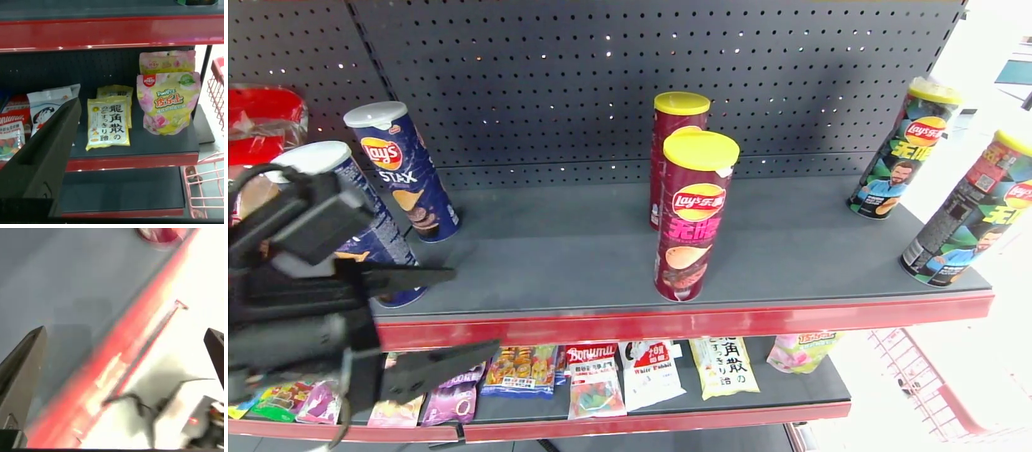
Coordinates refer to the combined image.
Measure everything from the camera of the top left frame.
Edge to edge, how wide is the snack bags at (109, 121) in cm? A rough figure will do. ~12 centimeters
